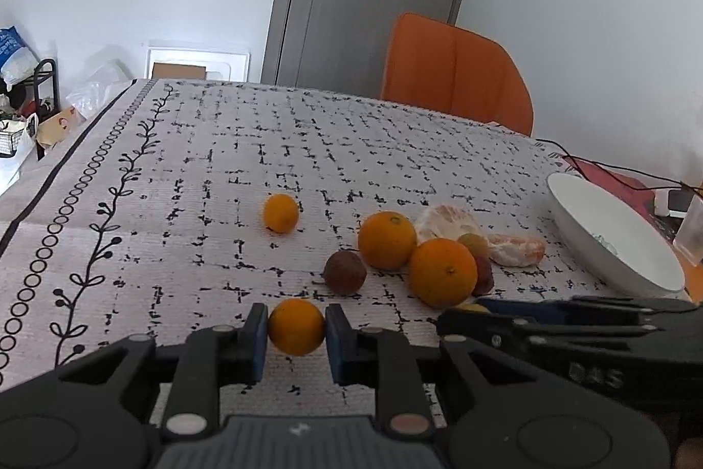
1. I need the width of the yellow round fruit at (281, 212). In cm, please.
2.4 centimeters
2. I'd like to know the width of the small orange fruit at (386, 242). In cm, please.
3.7 centimeters
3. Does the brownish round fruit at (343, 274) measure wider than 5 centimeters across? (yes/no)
No
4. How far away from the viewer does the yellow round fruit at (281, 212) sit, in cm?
24.3 centimeters
